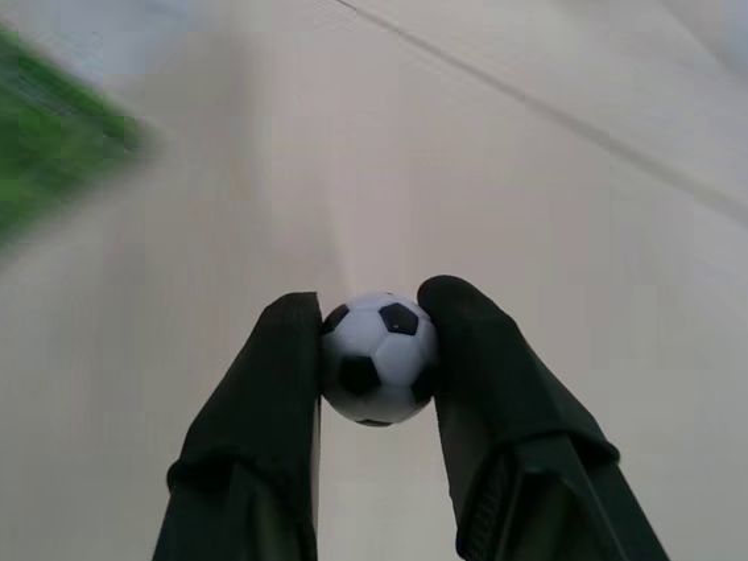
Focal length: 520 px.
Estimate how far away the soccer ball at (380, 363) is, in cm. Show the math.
True span ≈ 2.1 cm
Opposite edges: (378, 293), (382, 425)
Apparent span = √((382 - 378)² + (425 - 293)²) = 132 px
Depth = focal length · true span / apparent span = 520 · 2.1 / 132 = 8.3 cm
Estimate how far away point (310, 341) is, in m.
0.08
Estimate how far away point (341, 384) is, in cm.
8.1
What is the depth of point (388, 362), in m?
0.08
